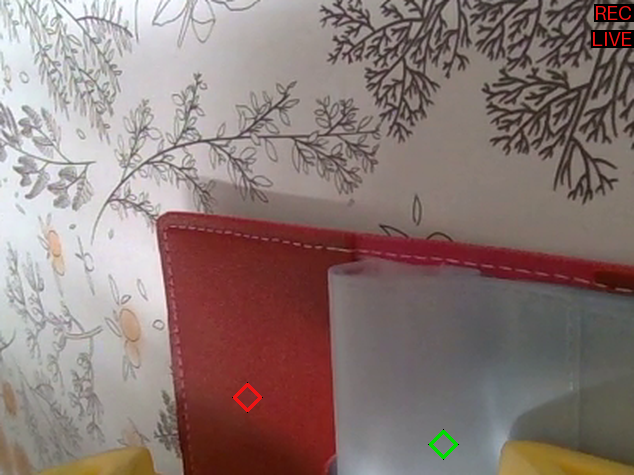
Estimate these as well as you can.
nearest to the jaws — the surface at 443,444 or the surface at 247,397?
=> The surface at 443,444
